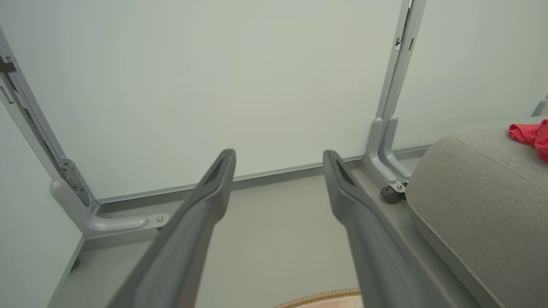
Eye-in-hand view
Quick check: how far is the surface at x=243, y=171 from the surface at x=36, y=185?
approximately 49.8 cm
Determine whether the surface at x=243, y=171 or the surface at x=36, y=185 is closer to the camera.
the surface at x=36, y=185
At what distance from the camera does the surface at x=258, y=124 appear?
approximately 66.0 cm
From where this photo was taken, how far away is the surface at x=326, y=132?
approximately 74.5 cm
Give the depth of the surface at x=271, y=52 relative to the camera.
approximately 55.9 cm
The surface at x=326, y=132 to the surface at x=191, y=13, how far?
approximately 51.7 cm
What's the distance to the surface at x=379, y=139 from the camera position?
approximately 81.7 cm
